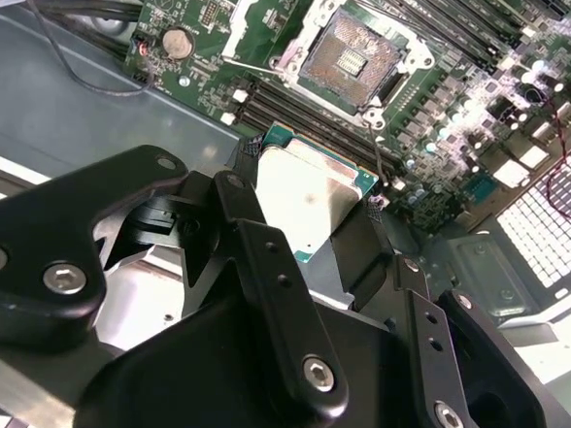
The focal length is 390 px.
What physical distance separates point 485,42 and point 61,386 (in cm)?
30.3

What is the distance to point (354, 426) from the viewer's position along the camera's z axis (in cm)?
6.8

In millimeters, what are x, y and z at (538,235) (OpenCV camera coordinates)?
(178, 15, 273)

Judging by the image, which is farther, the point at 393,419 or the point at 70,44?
the point at 70,44

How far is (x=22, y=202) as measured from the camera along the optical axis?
7.3cm

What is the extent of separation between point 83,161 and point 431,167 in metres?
0.263

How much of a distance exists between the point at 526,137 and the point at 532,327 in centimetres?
14.4

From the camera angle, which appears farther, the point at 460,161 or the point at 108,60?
the point at 460,161

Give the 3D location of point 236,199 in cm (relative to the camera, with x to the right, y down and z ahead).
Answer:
(-1.4, -0.4, 10.8)

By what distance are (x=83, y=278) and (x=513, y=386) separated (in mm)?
98

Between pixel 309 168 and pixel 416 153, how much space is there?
20.2 cm

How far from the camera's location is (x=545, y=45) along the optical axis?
26.7 centimetres

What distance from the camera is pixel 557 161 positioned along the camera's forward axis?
0.925 feet

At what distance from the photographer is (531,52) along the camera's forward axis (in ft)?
0.883

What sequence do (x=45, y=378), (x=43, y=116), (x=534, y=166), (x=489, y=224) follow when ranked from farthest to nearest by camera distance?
(x=489, y=224) > (x=534, y=166) > (x=43, y=116) > (x=45, y=378)

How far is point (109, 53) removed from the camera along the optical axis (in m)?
0.284

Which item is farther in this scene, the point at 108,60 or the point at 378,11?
the point at 108,60

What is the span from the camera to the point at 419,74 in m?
0.280

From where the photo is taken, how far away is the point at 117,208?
0.278ft

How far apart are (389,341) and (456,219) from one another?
0.266m

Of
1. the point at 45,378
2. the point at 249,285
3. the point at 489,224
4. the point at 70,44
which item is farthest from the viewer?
the point at 489,224

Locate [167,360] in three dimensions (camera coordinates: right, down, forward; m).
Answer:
(-0.019, 0.024, 0.063)

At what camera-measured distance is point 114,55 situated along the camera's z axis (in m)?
0.285
